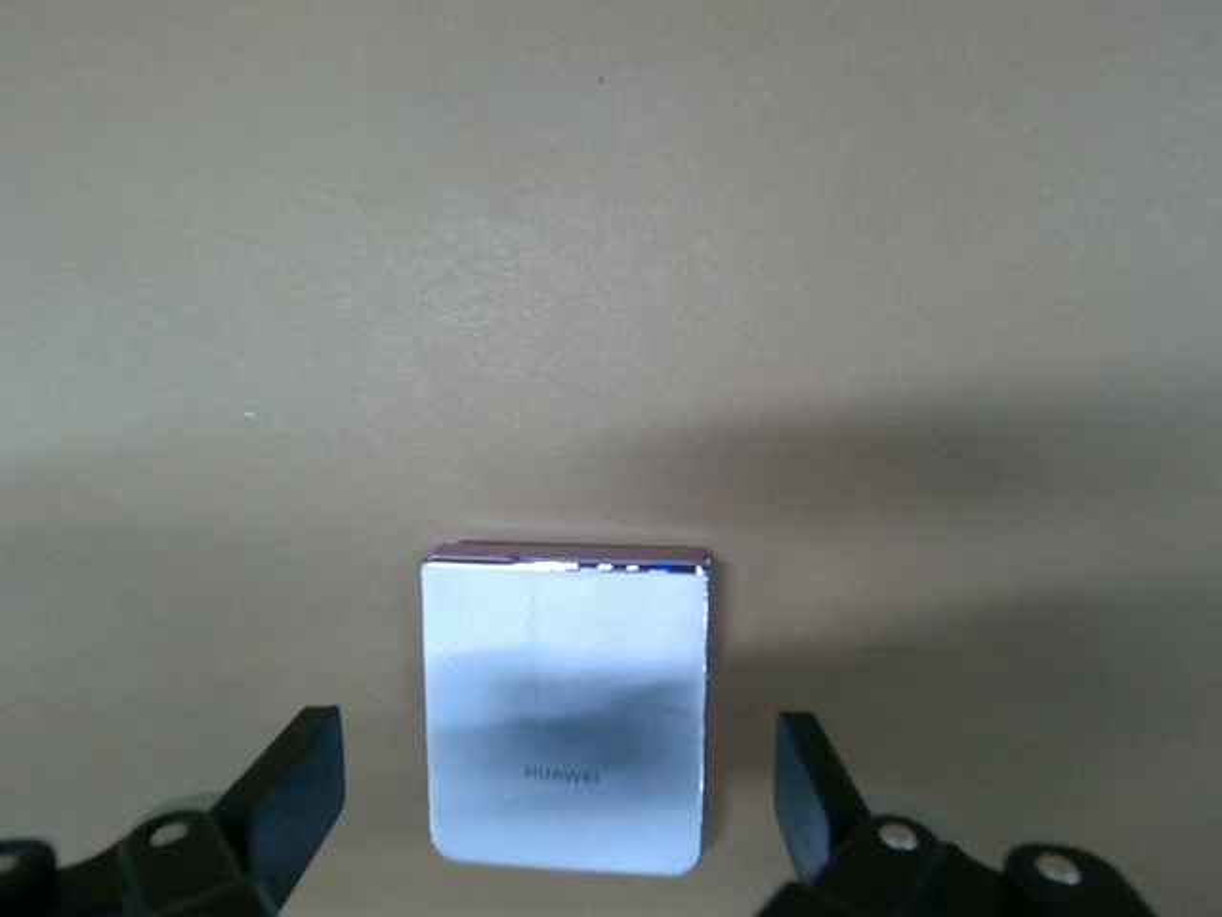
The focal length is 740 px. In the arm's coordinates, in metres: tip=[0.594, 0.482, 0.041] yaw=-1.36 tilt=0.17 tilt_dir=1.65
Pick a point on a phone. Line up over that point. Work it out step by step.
Phone: at (566, 705)
Spot straight below the gripper: (588, 688)
Error right in the picture ≈ -0.006 m
Error up in the picture ≈ -0.005 m
Picture right, in the arm's axes = (cos(yaw), sin(yaw)) = (cos(-1.36), sin(-1.36)) = (0.209, -0.978)
Picture up, in the arm's axes = (-sin(yaw), cos(yaw)) = (0.978, 0.209)
Move = error right × picture right + error up × picture up = -0.006 × (0.209, -0.978) + (-0.005) × (0.978, 0.209) = (-0.006, 0.005) m
Target = tip + move = (0.594, 0.482) + (-0.006, 0.005) = (0.588, 0.487) m
Length of the move = √((-0.006)² + 0.005²) = 0.008 m
Lined up to begin with (within 0.02 m)? 0.008 < 0.02, so yes
